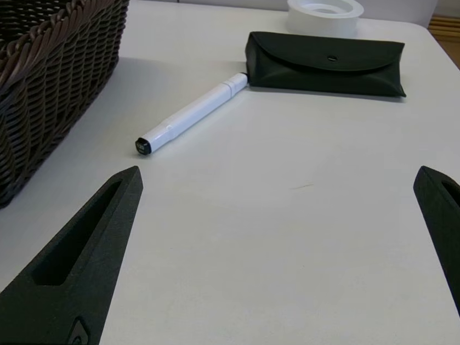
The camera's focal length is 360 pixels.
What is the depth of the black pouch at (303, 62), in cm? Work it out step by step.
Physical span ≈ 17.7 cm
Endpoints: (246, 58), (399, 69)
Span in the image = √((399 - 246)² + (69 - 58)²) = 153 px
Distance = focal length × physical span / span in the image = 360 × 17.7 / 153 = 41.6 cm
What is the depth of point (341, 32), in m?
0.481
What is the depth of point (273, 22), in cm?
56.3
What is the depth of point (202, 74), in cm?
42.2
